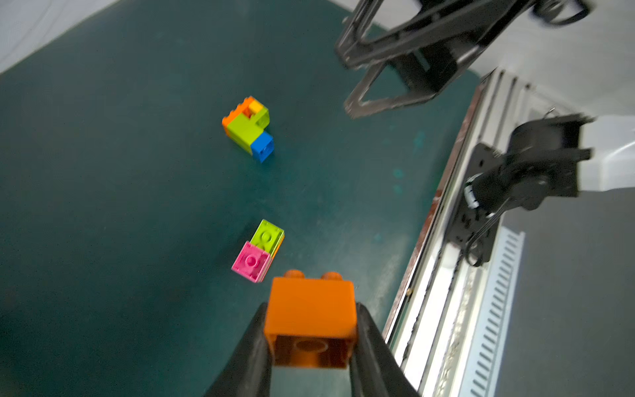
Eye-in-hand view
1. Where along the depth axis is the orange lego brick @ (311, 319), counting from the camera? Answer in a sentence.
From the viewpoint of this photo, the orange lego brick @ (311, 319) is 0.078m away.
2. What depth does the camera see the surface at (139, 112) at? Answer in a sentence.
Looking through the camera, the surface at (139, 112) is about 0.362m away.
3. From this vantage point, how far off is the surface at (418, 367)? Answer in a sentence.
The image puts the surface at (418, 367) at a depth of 0.282m.
